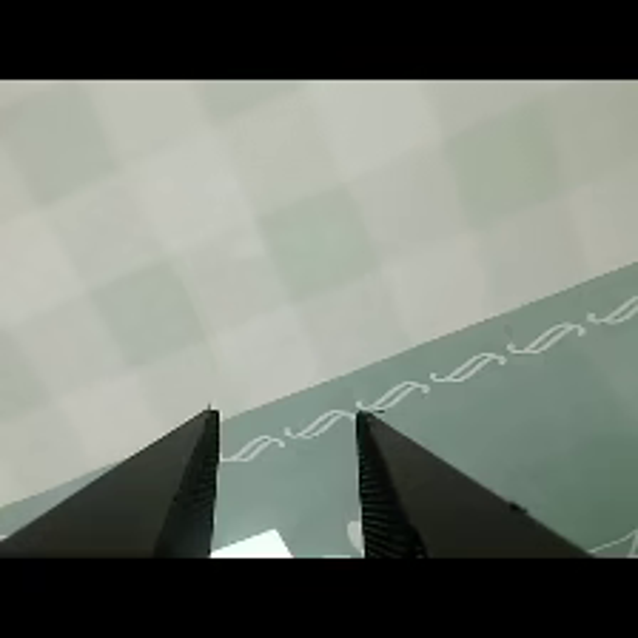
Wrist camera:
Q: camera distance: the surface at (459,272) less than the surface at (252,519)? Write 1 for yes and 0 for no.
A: 1
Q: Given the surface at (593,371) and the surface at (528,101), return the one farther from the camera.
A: The surface at (593,371)
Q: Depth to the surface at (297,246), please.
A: 280 millimetres
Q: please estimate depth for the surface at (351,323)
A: 292 millimetres
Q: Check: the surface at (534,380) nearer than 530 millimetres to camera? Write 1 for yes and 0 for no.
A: 1
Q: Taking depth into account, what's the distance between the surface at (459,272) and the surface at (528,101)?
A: 70 millimetres
